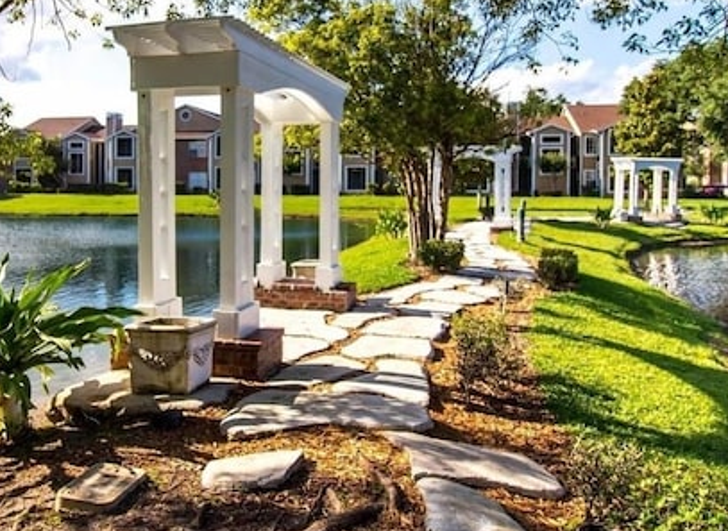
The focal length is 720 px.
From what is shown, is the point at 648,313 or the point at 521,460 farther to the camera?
the point at 648,313

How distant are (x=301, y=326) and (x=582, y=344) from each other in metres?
2.96

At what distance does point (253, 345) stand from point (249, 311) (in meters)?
0.50

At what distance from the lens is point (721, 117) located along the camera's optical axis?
119 ft

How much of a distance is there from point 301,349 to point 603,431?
2.64m

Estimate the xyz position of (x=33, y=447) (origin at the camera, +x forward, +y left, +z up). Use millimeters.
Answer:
(4015, 1850, -1015)

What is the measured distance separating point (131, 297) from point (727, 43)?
29.9 feet

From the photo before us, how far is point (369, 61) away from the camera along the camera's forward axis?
10794mm

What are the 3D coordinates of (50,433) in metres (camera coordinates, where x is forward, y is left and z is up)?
(4.26, 1.86, -0.99)

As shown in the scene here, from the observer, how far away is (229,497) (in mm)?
3333

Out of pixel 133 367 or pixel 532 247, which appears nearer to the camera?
pixel 133 367

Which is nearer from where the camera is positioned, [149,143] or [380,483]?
[380,483]

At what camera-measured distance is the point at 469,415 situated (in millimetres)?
5023

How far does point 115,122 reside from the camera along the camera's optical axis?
47327 millimetres

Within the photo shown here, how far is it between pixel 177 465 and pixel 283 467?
0.60 m

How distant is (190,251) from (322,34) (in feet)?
29.3

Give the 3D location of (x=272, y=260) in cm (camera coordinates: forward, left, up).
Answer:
(902, 115, 7)

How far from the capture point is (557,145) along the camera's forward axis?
4773 cm

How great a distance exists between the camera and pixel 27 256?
58.5 feet

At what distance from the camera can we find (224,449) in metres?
4.02

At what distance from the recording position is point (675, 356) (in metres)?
8.07

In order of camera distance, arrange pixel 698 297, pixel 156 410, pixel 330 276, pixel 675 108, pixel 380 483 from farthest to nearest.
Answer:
1. pixel 675 108
2. pixel 698 297
3. pixel 330 276
4. pixel 156 410
5. pixel 380 483

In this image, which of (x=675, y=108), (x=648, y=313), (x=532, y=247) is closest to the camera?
(x=648, y=313)
